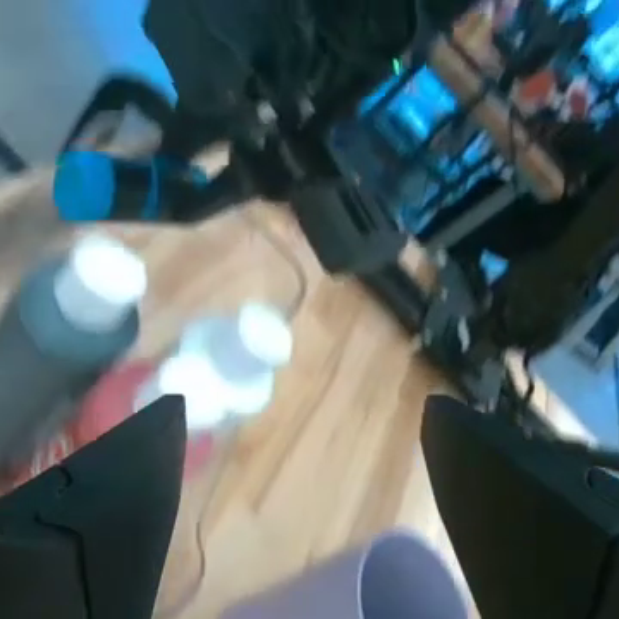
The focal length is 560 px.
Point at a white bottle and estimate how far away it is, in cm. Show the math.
Location: (229, 358)
Edge pixels: (181, 340), (268, 405)
Apparent size = √((268 − 181)² + (405 − 340)²) = 109 px
True size ≈ 4.8 cm
Distance from the camera = focal length × true size / apparent size = 560 × 4.8 / 109 = 24.7 cm
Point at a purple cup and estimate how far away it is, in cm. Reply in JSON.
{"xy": [386, 582], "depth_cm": 29.2}
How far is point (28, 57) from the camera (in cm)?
176.4
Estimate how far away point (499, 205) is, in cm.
173.5
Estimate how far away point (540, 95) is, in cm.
168.7
